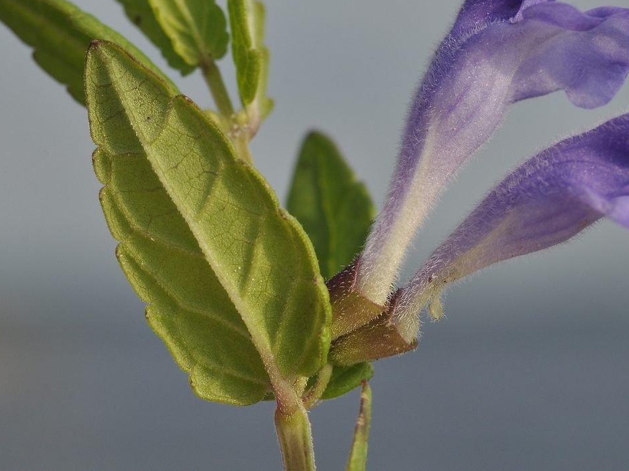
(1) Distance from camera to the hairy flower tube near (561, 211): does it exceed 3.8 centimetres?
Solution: Yes
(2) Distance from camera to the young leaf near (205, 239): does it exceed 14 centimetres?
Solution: No
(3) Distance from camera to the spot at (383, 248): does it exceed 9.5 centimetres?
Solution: No
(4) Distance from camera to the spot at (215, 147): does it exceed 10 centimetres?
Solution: No
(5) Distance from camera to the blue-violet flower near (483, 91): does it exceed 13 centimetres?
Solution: No
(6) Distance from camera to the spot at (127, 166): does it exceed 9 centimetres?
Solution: No
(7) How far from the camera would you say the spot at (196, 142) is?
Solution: 6.1 centimetres
